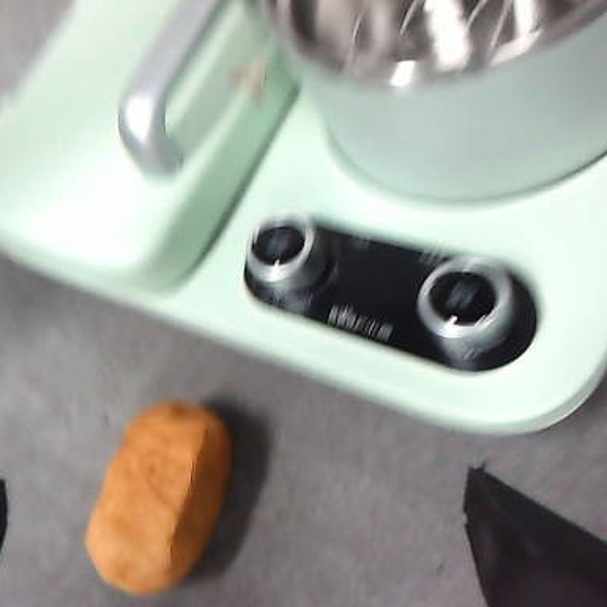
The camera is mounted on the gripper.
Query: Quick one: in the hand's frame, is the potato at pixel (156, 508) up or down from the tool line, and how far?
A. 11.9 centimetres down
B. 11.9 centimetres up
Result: A.
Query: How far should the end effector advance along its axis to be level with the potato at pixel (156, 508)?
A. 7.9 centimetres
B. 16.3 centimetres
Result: B.
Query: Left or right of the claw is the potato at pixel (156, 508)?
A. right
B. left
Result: B.
